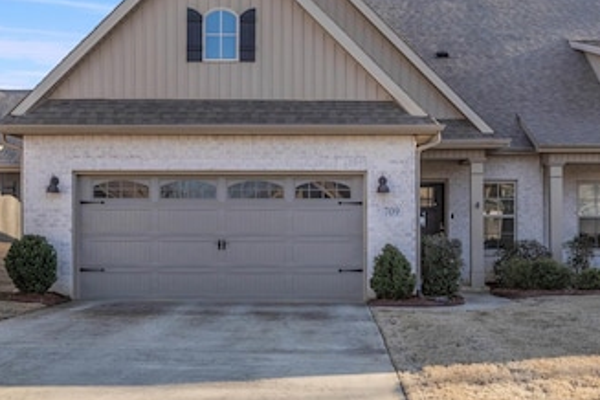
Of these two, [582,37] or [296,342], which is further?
[582,37]

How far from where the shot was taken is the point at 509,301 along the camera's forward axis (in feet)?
60.2

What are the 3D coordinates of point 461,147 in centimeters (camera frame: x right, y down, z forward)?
(324, -105, 2097)

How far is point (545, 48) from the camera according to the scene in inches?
971

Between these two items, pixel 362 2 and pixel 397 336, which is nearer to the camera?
pixel 397 336

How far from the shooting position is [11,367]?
10.7m

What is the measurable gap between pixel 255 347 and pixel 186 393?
284cm

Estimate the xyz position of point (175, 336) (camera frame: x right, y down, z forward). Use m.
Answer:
(-1.54, 1.69, 13.15)

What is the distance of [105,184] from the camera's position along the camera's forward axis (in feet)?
59.5

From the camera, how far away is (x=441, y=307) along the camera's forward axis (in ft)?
55.8

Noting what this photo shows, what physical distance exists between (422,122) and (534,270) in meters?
4.63

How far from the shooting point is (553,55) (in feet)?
80.1

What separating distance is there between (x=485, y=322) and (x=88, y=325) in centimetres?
544

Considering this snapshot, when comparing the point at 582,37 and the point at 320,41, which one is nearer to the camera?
the point at 320,41

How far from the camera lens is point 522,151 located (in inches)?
863

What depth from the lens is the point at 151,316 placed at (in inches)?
607

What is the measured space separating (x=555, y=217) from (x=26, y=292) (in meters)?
10.6

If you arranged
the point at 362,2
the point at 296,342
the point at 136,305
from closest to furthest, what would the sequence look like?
the point at 296,342 → the point at 136,305 → the point at 362,2

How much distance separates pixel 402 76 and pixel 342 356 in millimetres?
11154

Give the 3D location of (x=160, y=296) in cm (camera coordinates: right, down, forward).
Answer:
(-237, 164, 1811)

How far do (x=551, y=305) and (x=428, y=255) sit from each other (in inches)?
89.4

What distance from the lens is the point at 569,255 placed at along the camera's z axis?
2207cm

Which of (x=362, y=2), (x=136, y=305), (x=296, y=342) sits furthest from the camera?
(x=362, y=2)
